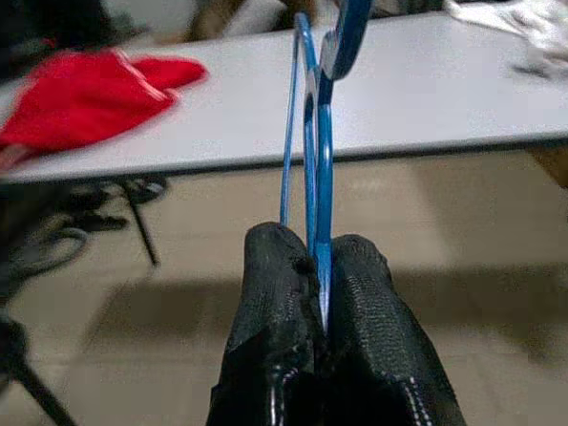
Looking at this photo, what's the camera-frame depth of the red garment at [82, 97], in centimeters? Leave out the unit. 48.3
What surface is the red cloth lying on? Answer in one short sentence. It is lying on a white tabletop.
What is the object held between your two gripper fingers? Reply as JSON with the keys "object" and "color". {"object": "clothes hanger", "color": "blue"}
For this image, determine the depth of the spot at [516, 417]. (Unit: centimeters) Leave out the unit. 78.4
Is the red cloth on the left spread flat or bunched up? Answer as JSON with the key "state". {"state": "bunched up"}
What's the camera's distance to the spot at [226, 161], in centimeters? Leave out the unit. 38.1
